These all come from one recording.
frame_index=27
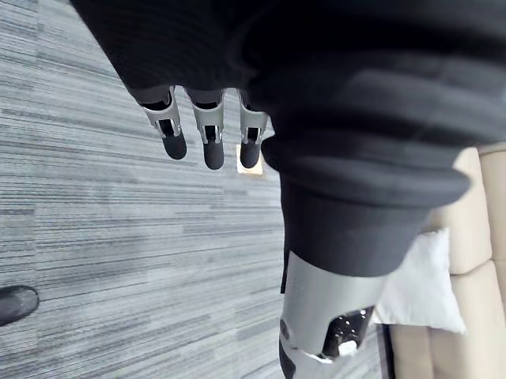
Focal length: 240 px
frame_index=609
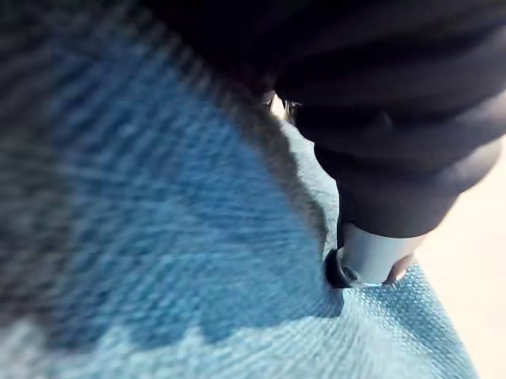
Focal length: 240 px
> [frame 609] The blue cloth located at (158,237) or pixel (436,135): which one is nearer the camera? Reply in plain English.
Pixel (436,135) is in front.
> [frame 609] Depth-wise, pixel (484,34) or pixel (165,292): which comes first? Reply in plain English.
Pixel (484,34).
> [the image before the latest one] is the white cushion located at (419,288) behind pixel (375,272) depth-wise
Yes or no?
Yes
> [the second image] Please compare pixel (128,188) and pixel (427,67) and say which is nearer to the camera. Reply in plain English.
Pixel (427,67), by the look of it.
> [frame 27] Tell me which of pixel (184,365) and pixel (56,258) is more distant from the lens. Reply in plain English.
The more distant is pixel (184,365).
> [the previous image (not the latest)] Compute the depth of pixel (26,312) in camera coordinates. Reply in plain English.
Maybe 44.4 cm.
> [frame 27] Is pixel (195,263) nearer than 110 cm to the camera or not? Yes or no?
Yes
